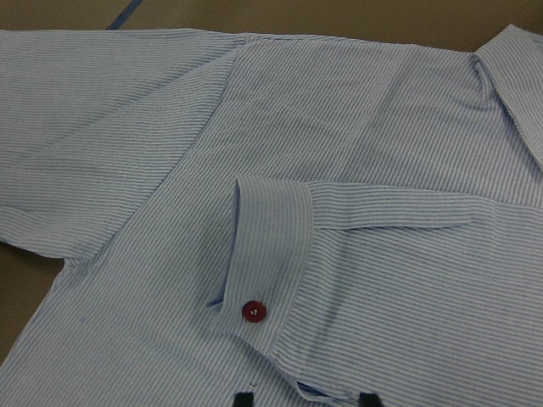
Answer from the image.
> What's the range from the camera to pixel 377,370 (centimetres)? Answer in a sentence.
Pixel 377,370 appears at a camera distance of 21.4 cm.
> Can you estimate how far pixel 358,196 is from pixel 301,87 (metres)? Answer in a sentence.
Taking depth into account, pixel 301,87 and pixel 358,196 are 0.100 m apart.
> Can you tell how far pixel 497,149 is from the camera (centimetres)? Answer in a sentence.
Looking through the camera, pixel 497,149 is about 26.1 cm away.
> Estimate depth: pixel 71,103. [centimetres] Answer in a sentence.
From the viewpoint of this photo, pixel 71,103 is 31.8 cm away.
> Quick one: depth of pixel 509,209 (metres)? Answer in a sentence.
The z-distance from the camera to pixel 509,209 is 0.243 m.
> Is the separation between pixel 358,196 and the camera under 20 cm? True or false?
false
